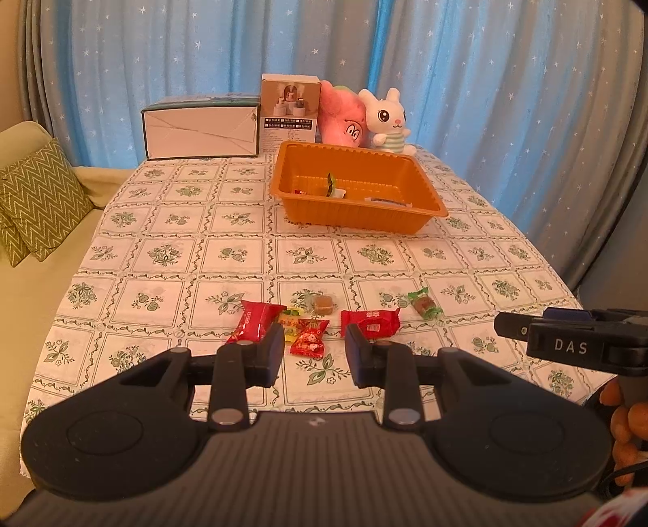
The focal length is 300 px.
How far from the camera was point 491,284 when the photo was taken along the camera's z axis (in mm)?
412

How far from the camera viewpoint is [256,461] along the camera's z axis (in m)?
0.047

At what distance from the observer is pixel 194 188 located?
20.87 inches

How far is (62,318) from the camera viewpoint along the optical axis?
0.275 meters

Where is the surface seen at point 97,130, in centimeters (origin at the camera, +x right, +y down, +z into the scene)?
(-94.8, -54.7, 97.5)

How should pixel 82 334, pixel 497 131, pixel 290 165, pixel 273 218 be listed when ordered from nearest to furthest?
pixel 82 334, pixel 273 218, pixel 290 165, pixel 497 131

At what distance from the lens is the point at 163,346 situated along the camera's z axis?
28.3cm

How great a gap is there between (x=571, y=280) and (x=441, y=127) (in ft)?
3.214

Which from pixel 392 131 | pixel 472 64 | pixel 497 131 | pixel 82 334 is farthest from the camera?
pixel 497 131

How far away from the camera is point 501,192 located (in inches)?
38.47

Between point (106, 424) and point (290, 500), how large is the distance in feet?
0.143

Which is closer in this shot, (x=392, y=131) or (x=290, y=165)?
(x=290, y=165)

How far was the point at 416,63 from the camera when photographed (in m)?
0.734

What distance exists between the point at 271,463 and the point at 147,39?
1221 mm

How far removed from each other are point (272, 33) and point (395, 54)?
0.381 m

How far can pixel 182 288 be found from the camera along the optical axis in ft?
1.148

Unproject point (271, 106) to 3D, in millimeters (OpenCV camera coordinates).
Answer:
(-102, -339, 620)

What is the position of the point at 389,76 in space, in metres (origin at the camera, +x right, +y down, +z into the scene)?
(0.218, -0.535, 0.767)

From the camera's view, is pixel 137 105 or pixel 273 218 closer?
pixel 273 218

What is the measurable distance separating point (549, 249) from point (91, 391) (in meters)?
1.494

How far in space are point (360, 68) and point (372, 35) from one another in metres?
0.114

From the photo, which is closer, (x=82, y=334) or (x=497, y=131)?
(x=82, y=334)

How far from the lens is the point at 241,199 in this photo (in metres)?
0.516
